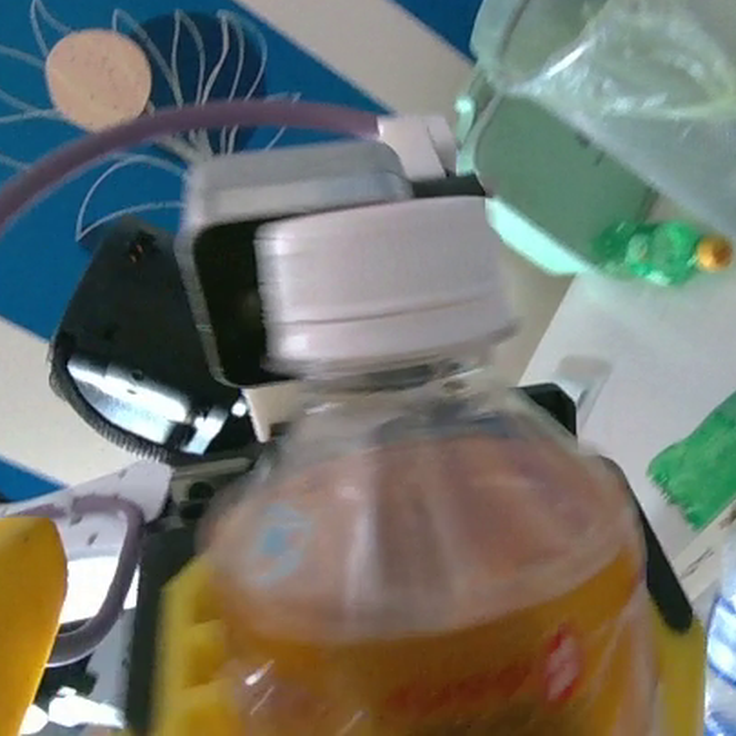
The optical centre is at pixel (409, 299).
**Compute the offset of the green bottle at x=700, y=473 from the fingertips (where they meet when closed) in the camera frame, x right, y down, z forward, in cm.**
(19.6, 8.4, 38.7)

